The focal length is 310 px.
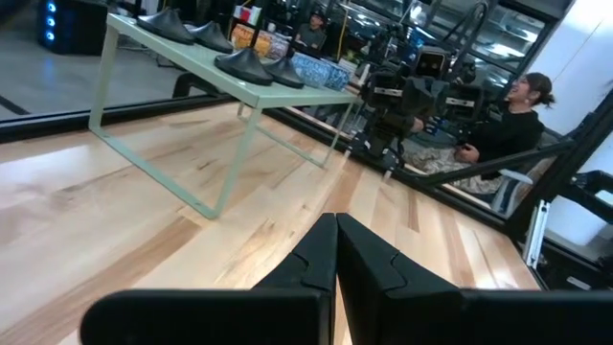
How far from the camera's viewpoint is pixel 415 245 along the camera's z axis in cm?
53.5

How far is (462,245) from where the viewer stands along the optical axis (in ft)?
2.019

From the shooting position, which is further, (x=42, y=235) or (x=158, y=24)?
(x=158, y=24)

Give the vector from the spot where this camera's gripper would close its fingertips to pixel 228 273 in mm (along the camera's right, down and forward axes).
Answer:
(-93, 82, 211)

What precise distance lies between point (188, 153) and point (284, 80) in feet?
0.677

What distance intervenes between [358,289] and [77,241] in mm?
311

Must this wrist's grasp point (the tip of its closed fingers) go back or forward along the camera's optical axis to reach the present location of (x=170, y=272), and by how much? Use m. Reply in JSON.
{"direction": "forward", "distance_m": 0.185}

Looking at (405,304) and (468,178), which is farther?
(468,178)

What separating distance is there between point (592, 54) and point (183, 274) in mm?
4670

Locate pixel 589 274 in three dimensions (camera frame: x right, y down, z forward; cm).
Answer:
(67.0, 23.5, 73.2)

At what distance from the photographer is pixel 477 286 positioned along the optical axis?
500mm

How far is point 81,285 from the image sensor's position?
25.2 cm

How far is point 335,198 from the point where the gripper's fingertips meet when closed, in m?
0.472

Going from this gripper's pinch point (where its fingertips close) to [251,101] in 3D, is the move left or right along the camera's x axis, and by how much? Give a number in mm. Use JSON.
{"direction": "left", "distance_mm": 68}

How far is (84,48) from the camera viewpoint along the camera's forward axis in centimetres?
297.0

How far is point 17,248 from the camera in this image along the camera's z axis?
0.258 meters

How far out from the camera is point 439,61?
1.845ft

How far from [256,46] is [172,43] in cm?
16.9

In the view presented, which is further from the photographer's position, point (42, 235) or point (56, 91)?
point (56, 91)

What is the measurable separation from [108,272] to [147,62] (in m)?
3.630

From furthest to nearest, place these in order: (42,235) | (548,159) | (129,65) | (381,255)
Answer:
(129,65) > (548,159) > (42,235) > (381,255)

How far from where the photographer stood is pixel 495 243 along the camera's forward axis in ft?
2.299

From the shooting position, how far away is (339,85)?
58.4 cm

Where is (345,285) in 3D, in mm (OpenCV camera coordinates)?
(11, 32, 90)

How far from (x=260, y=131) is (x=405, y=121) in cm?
34.8

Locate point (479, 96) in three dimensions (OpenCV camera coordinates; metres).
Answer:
(0.304, -0.141, 0.548)

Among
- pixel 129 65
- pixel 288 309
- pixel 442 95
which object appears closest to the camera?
pixel 288 309
